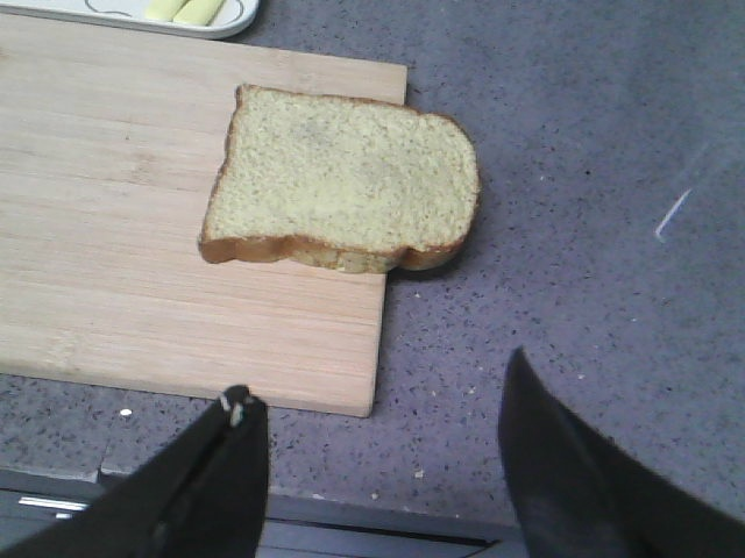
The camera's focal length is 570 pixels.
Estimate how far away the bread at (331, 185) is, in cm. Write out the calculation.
Real span ≈ 13.8 cm
Opposite edges: (219, 172), (477, 204)
Apparent span = √((477 - 219)² + (204 - 172)²) = 260 px
Depth = focal length × real span / apparent span = 570 × 13.8 / 260 = 30.3 cm
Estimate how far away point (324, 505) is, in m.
0.25
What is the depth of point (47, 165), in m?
0.32
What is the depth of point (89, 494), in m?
0.26
